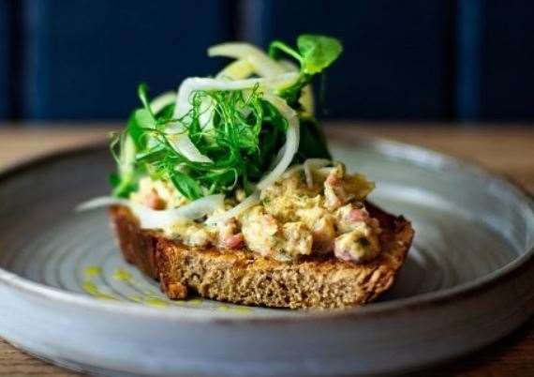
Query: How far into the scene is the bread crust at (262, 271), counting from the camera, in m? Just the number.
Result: 0.524
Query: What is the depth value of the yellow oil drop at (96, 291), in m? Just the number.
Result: 0.545
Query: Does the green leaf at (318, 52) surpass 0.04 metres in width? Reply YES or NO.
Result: NO
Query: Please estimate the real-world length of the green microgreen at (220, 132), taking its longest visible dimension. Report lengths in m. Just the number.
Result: 0.105
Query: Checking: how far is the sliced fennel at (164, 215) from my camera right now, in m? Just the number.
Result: 0.550
